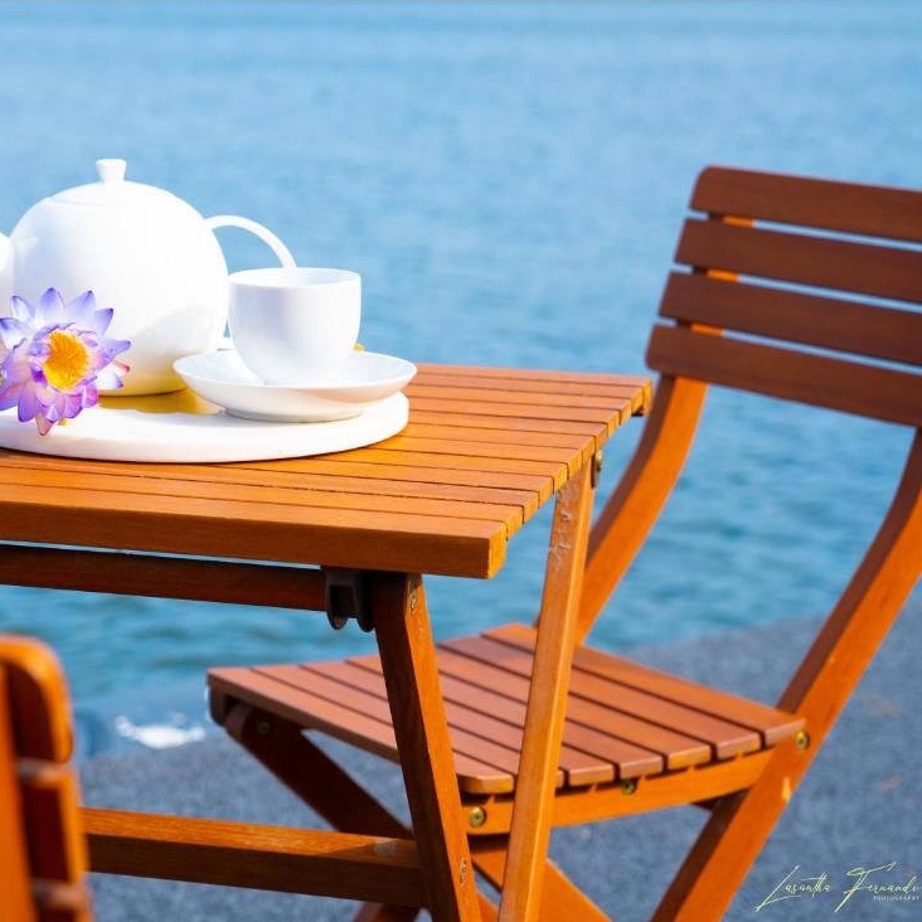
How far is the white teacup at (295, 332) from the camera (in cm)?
271.5
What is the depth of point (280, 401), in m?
2.714
